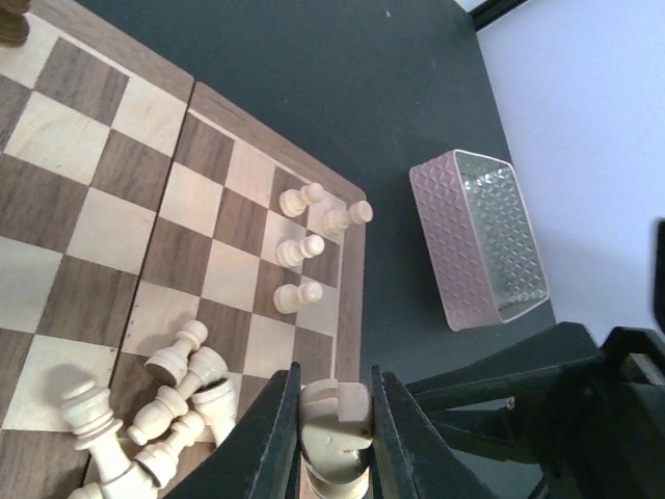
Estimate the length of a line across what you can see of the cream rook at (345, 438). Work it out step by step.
Physical size ≈ 1.1 cm
Edges: (299, 438), (372, 438)
Size in the image = 372 − 299 = 73 px
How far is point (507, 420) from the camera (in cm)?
17.1
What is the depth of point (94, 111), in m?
0.17
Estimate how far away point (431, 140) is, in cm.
47.4
